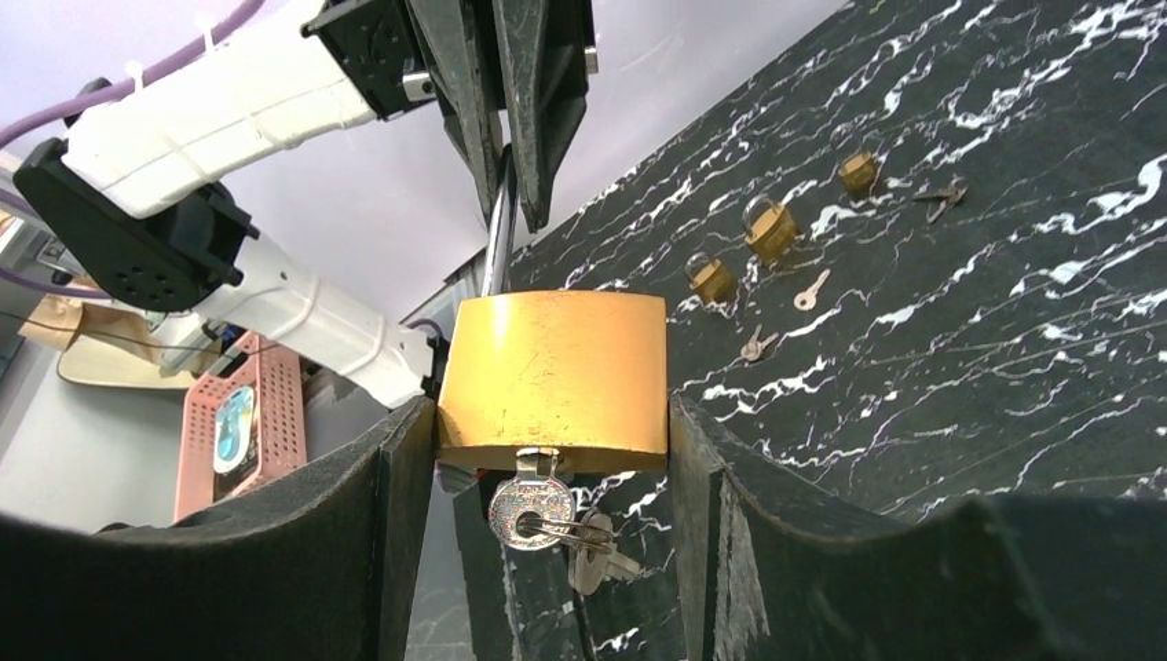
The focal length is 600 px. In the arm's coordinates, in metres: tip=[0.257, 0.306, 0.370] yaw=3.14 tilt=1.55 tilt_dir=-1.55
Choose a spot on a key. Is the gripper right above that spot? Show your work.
Key: pixel (520, 512)
Going straight down, the gripper lands at: (553, 407)
Gap right in the picture ≈ -0.005 m
Gap up in the picture ≈ -0.028 m
Picture right, in the arm's axes = (cos(yaw), sin(yaw)) = (cos(3.14), sin(3.14)) = (-1.000, 0.002)
Picture up, in the arm's axes = (-sin(yaw), cos(yaw)) = (-0.002, -1.000)
Move = gap right * picture right + gap up * picture up = -0.005 * (-1.000, 0.002) + (-0.028) * (-0.002, -1.000) = (0.005, 0.028) m
New position = tip + move = (0.257, 0.306) + (0.005, 0.028) = (0.262, 0.334) m
Length of the move = sqrt(0.005^2 + 0.028^2) = 0.028 m
Lined up (within 0.02 m)? 0.028 >= 0.02, so no
